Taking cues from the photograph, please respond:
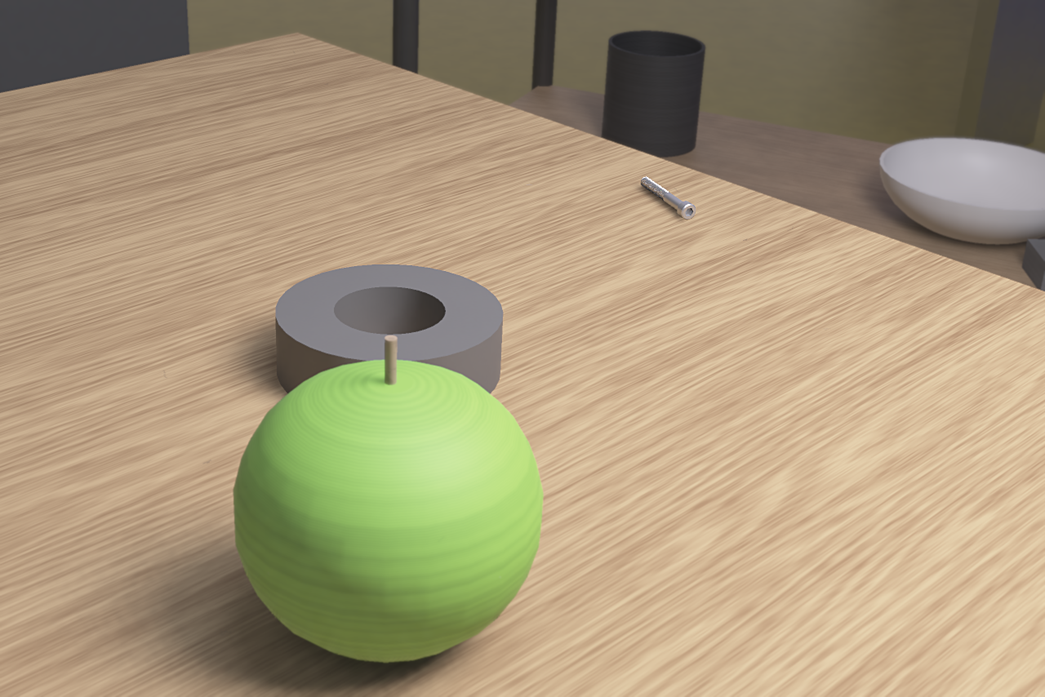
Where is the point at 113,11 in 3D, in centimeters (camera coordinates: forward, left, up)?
(81.9, 21.5, 17.7)

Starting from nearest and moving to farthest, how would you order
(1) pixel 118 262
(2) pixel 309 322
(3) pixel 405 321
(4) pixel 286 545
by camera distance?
1. (4) pixel 286 545
2. (2) pixel 309 322
3. (3) pixel 405 321
4. (1) pixel 118 262

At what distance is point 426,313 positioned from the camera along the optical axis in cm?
46.2

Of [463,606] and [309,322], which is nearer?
[463,606]

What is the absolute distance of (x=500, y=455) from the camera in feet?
1.034

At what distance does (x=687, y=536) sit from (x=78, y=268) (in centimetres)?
23.4

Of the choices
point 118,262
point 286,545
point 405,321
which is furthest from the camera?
point 118,262

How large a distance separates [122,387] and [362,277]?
0.077 m

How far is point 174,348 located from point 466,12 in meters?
3.791

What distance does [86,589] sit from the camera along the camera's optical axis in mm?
353

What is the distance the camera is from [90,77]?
69.1cm

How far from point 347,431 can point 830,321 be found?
0.771ft

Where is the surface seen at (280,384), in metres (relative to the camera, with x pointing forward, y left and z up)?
(0.444, 0.069, -0.010)

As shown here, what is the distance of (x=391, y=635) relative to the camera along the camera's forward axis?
1.017 feet

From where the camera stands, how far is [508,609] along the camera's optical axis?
1.160ft

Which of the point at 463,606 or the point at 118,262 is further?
the point at 118,262

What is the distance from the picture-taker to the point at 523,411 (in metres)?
0.436

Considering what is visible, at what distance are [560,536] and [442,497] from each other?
3.27 inches

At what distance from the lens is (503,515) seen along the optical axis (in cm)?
31.1

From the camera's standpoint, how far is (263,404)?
1.421 feet

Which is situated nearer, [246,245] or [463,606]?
[463,606]

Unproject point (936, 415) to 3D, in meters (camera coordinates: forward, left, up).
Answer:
(0.446, -0.118, -0.019)
